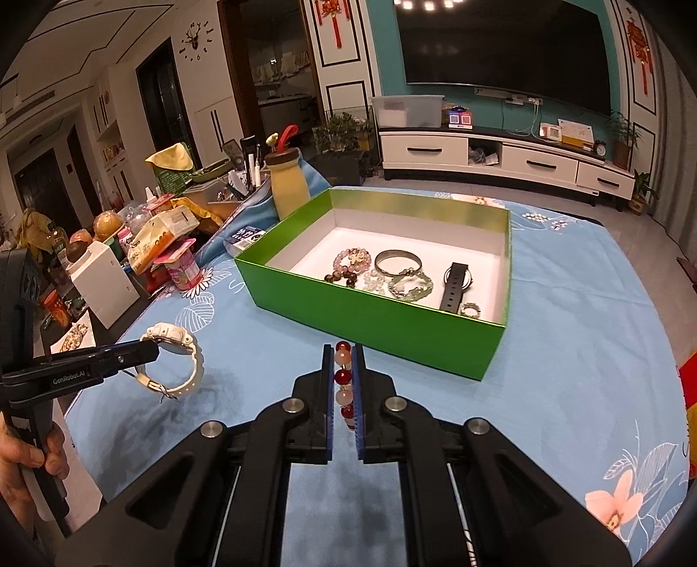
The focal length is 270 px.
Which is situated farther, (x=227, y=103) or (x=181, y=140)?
(x=181, y=140)

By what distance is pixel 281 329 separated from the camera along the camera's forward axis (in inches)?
11.46

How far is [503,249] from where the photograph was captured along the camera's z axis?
11.91 inches

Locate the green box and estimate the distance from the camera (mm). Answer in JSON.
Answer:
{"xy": [370, 316], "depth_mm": 221}

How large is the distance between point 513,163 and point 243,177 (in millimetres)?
1699

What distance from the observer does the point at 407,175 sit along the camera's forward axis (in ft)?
5.844

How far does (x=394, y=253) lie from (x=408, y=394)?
200 mm

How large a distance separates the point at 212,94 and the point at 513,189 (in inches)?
114.04

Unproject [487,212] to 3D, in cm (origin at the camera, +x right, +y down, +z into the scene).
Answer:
(18.3, -9.2, 29.9)

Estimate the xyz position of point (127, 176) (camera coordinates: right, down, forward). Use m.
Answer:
(-3.019, -1.496, 2.585)

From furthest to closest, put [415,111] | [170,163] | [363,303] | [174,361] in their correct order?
1. [415,111]
2. [170,163]
3. [174,361]
4. [363,303]

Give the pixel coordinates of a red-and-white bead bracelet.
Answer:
(343, 384)

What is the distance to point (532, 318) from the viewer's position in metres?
0.241

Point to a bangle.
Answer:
(397,261)

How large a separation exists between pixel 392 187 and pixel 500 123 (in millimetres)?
1027

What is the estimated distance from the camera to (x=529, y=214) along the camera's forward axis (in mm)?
410

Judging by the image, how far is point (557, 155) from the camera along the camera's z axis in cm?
119.7

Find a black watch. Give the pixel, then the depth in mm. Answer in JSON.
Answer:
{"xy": [455, 284], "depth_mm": 261}

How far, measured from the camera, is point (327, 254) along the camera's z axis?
39.1cm

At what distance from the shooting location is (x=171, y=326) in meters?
0.184

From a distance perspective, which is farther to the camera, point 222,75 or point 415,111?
point 222,75
